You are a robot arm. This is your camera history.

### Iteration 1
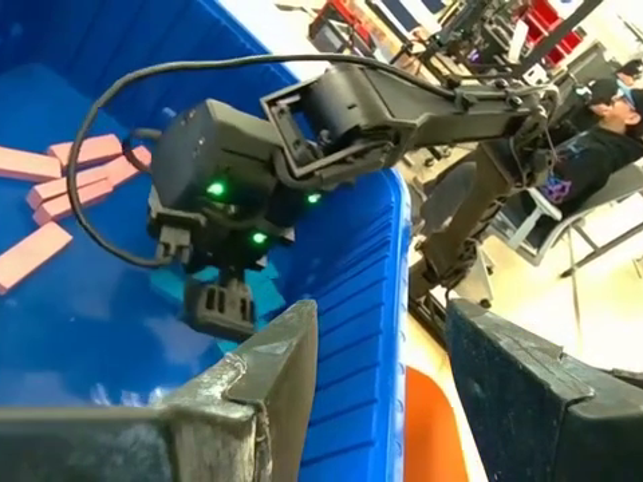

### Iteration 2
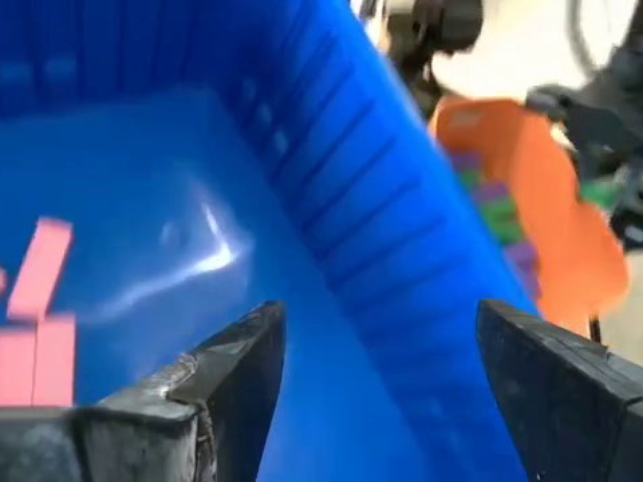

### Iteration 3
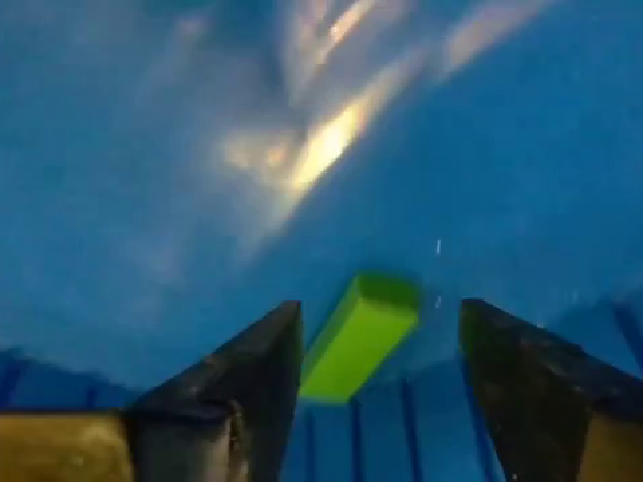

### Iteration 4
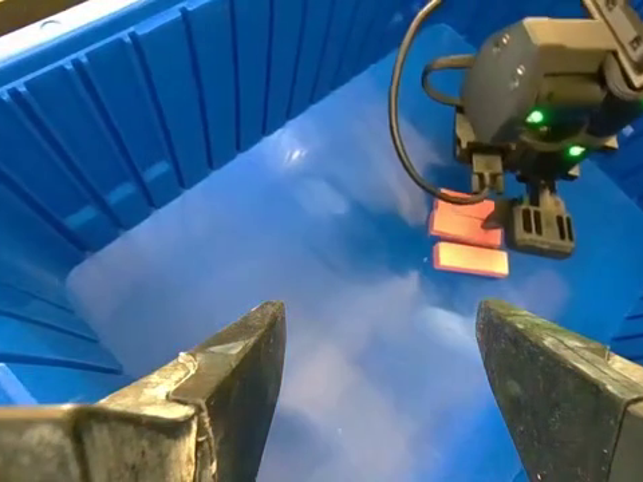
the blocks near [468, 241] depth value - 0.337 meters
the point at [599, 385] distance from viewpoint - 0.061 meters
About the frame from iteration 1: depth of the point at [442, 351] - 0.699 meters
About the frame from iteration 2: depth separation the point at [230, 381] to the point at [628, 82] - 0.265 meters
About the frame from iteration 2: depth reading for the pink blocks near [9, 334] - 0.326 meters
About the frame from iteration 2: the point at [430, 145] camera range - 0.298 meters
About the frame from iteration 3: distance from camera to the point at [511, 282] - 0.167 meters
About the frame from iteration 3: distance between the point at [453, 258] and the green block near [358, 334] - 0.047 meters
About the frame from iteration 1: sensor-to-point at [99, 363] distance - 0.303 meters
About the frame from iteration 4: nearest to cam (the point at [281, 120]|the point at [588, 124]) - the point at [588, 124]
